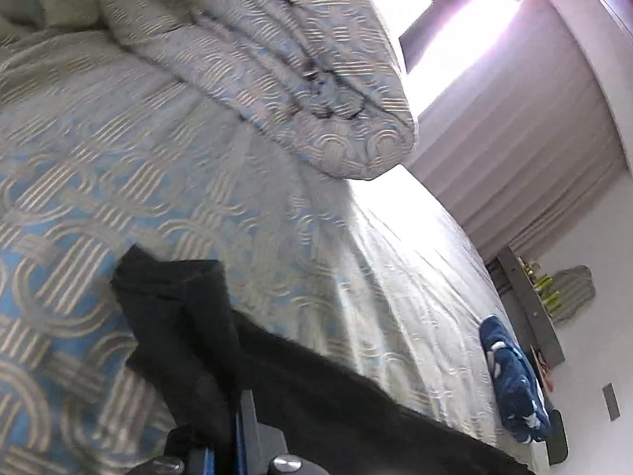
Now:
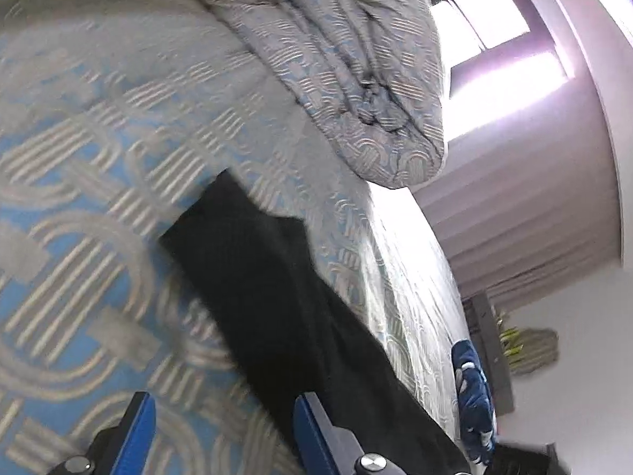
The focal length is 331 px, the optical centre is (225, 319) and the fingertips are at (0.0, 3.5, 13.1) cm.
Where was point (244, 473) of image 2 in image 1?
out of view
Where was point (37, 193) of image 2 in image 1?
out of view
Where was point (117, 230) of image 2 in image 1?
[9, 368]
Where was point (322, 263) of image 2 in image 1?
[279, 306]
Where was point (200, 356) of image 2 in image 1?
[114, 469]
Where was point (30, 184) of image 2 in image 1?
out of view
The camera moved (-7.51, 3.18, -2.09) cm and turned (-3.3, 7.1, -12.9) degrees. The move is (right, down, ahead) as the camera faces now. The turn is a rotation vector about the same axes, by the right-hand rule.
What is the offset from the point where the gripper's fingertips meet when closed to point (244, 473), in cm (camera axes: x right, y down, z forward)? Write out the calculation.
Same point in image 1: out of view, so can't triangulate
Depth ≈ 15.7 cm
Right of the camera ≈ 1.0 cm
Down from the camera ≈ 8.0 cm
Offset = (right, down, depth) - fingertips = (1.0, 8.0, 15.7) - (0.0, 3.5, 13.1) = (1.0, 4.5, 2.6) cm
Between the fingers? no
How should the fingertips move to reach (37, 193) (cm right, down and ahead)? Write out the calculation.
Same point in image 1: out of view, so can't triangulate
Depth ≈ 12.1 cm
Right of the camera ≈ -8.3 cm
Down from the camera ≈ -5.5 cm
Offset = (right, down, depth) - fingertips = (-8.3, -5.5, 12.1) - (0.0, 3.5, 13.1) = (-8.3, -9.0, -1.0) cm
Between the fingers? no
